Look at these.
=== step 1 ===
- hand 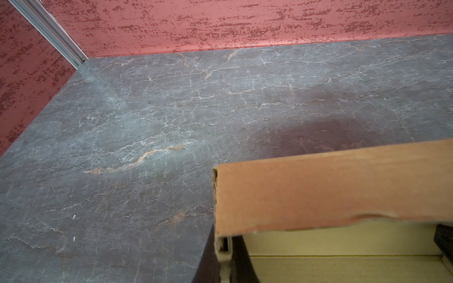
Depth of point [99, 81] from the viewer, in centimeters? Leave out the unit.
39.1
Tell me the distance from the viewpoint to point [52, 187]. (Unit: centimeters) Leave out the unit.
25.8
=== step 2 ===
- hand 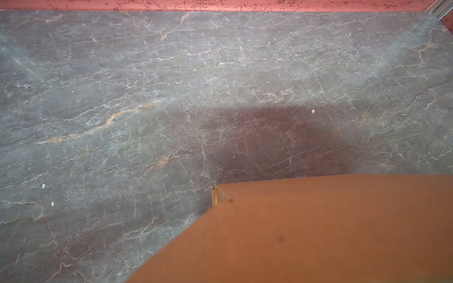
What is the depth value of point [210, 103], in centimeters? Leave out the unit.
28.5
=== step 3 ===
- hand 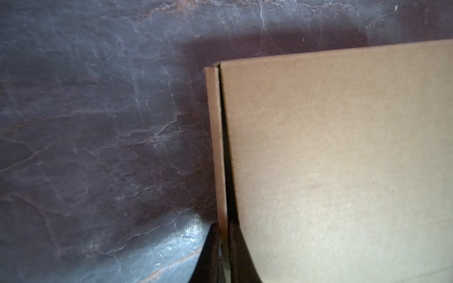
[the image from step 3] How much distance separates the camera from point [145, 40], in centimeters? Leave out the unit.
10.3
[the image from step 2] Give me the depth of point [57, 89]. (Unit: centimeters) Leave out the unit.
27.6
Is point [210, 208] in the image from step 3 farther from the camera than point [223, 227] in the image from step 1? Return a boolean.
true
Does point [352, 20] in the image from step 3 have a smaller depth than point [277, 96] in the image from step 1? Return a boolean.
true
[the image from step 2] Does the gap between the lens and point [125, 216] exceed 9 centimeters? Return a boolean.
true
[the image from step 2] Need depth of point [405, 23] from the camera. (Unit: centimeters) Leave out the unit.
41.9
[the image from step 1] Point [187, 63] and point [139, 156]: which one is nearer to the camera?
point [139, 156]
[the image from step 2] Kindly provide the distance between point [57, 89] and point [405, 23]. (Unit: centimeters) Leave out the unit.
80.6
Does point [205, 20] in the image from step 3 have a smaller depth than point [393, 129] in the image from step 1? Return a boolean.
true
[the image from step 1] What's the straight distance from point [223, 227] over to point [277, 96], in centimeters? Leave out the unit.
26.0
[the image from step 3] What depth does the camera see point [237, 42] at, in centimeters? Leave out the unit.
12.7
